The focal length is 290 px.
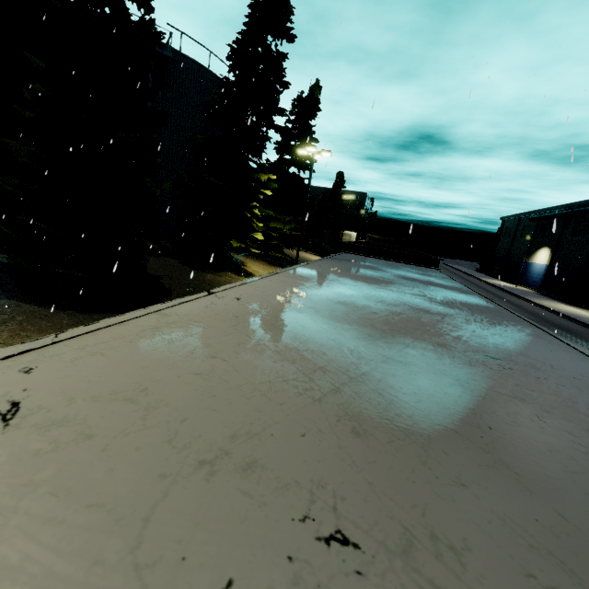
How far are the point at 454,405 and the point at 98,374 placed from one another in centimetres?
113

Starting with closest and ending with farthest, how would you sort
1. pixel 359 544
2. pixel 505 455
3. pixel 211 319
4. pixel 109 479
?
pixel 359 544 → pixel 109 479 → pixel 505 455 → pixel 211 319

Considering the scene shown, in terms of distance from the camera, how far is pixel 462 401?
1037 millimetres

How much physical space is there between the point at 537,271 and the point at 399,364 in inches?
2890

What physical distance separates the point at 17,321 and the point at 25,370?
10.4 metres

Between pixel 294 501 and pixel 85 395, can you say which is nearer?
pixel 294 501

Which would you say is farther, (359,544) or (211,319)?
(211,319)

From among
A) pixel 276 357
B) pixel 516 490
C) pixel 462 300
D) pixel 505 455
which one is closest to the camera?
pixel 516 490

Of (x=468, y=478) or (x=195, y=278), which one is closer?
(x=468, y=478)

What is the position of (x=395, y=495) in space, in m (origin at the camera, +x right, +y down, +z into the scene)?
(0.21, 0.42, 0.61)

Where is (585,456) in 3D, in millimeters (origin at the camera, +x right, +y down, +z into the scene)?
(832, 464, 841)

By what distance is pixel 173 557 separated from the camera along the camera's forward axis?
438mm

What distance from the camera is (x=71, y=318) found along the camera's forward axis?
9.35m

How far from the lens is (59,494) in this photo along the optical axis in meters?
0.50

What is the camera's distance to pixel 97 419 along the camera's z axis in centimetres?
68

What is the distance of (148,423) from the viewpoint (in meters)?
0.69

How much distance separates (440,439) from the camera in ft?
2.66

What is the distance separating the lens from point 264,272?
80.1 ft

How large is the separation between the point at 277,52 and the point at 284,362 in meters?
22.1

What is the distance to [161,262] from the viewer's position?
1756 centimetres

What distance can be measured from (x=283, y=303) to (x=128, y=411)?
1278mm

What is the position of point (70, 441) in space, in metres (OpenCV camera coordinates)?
(-0.46, 0.30, 0.61)

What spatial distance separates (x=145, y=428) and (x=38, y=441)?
0.19 m
